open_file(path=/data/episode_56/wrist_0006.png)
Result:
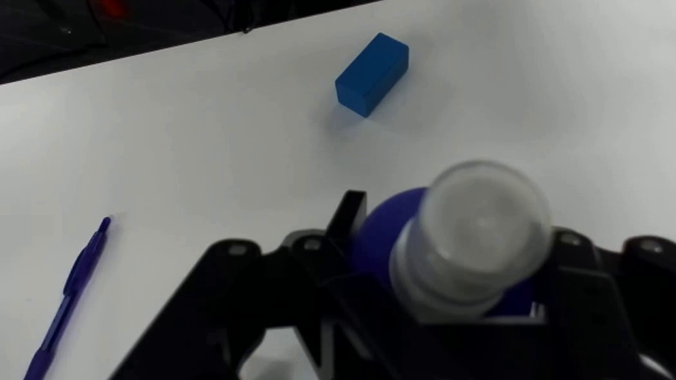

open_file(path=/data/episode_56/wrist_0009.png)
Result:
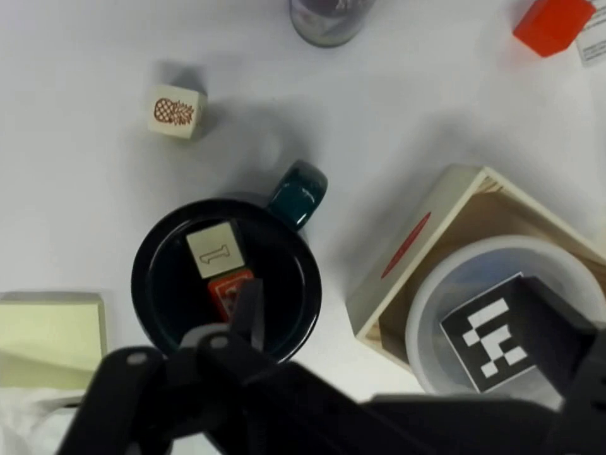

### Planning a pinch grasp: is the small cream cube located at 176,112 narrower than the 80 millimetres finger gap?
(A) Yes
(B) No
A

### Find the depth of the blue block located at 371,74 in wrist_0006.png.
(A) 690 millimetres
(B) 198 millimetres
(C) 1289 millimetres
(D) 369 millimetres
D

